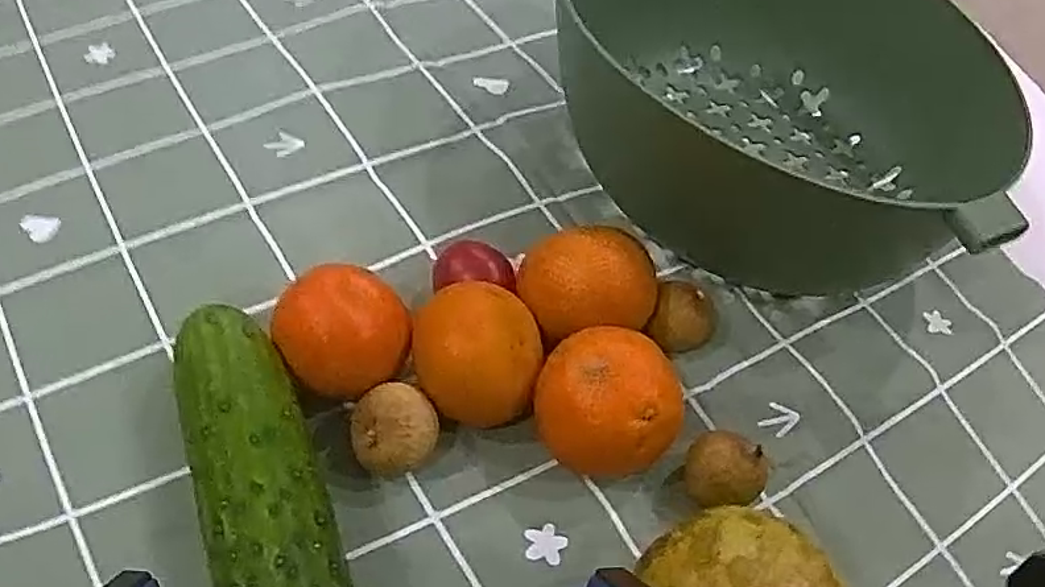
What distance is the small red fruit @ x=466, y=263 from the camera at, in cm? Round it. 32 centimetres or so.
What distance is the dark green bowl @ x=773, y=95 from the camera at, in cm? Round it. 42 centimetres or so.
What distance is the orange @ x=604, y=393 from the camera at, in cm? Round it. 28 centimetres or so.
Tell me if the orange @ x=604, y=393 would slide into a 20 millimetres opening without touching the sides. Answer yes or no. No.
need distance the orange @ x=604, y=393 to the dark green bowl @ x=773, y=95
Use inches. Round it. 9 inches
